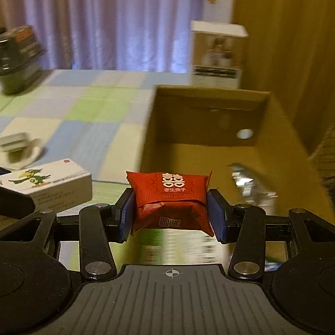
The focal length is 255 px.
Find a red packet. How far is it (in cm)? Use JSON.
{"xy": [170, 202], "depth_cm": 13.3}
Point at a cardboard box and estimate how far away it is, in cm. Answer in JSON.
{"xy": [208, 106], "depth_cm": 45.6}
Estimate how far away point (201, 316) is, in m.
0.04
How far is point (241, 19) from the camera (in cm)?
67.6
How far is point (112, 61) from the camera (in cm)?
166.7
